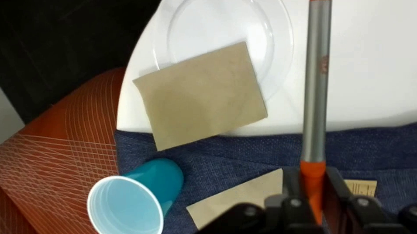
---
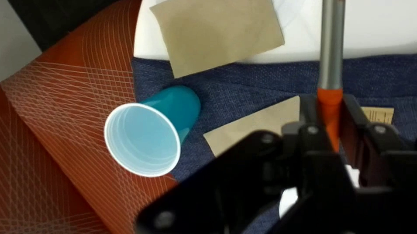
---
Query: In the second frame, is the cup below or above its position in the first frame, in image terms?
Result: Above
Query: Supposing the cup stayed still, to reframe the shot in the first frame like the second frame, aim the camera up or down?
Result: Down
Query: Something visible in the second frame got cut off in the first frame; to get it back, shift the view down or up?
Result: Down
